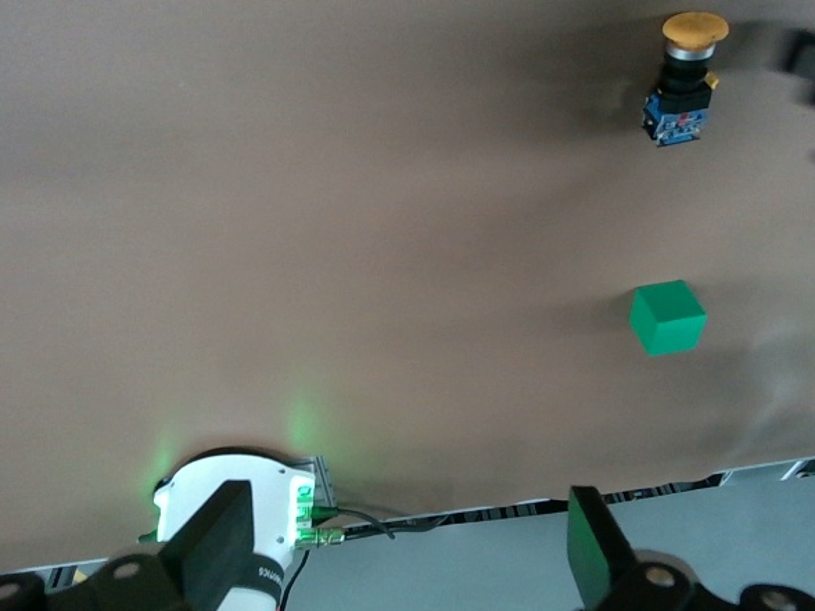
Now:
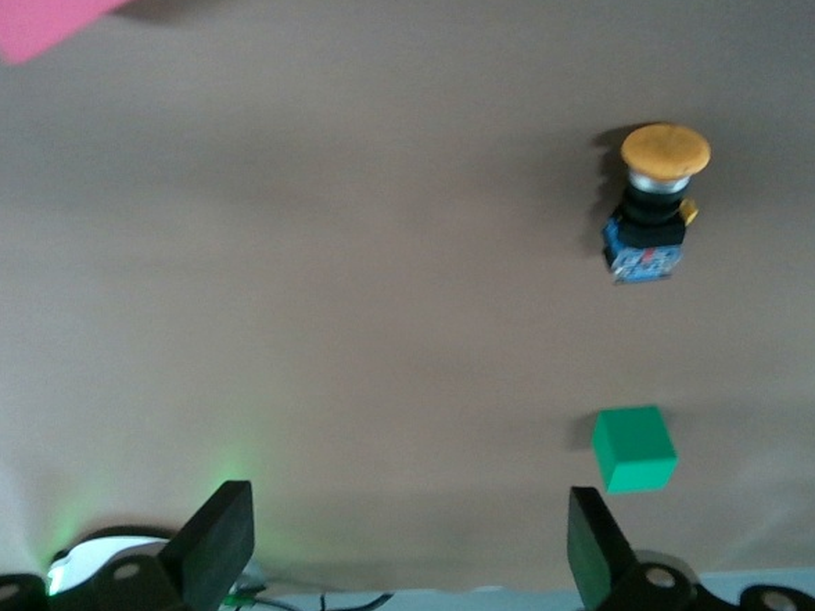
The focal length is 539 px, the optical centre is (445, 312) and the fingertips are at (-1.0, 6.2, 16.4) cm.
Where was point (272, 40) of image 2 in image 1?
out of view
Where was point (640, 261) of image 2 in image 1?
[676, 125]
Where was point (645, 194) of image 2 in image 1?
[681, 62]
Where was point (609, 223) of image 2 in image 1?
[651, 96]
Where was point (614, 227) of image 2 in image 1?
[656, 99]
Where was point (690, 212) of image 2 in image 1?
[713, 81]
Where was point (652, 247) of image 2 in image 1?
[685, 112]
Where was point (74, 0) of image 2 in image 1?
out of view
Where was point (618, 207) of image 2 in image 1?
[659, 79]
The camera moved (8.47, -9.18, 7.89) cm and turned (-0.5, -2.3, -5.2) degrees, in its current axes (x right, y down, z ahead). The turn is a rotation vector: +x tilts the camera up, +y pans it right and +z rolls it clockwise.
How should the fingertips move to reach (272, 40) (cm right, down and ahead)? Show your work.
Same point in image 1: out of view, so can't triangulate
Depth ≈ 22.2 cm
Right of the camera = (x - centre x) · depth / focal length = (272 - 445) · 22.2 / 539 = -7.1 cm
Down from the camera = (y - centre y) · depth / focal length = (40 - 312) · 22.2 / 539 = -11.2 cm
From the fingertips = (right, down, depth) - fingertips = (-7.1, -11.2, 22.2) - (-1.0, 6.2, 16.4) = (-6.1, -17.4, 5.8) cm
Is that point where the fingertips would close? no
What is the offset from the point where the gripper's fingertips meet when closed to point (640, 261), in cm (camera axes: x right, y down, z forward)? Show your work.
Same point in image 1: (676, 125)
Lens distortion: small
Without the rotation = (676, 125) rotated by (0.5, 2.3, 5.2) degrees = (719, 139)
Disparity in y = 139 - 261 = -122 px
Pixels from centre = 139 - 312 = -173 px
Depth = (focal length · move down - pixels from centre · move ahead) / disparity = (539 · (-9.18) - (-173) · 7.89) / (-122) = (-4948.02 - (-1364.97)) / (-122) = -3583.05 / (-122) = 29.4 cm
Right of the camera = (x - centre x) · depth / focal length = (640 - 445) · 29.4 / 539 = 10.6 cm
Down from the camera = (y - centre y) · depth / focal length = (261 - 312) · 29.4 / 539 = -2.8 cm
From the fingertips = (right, down, depth) - fingertips = (10.6, -2.8, 29.4) - (-1.0, 6.2, 16.4) = (11.6, -9.0, 13.0) cm
Is that point where the fingertips would close? no
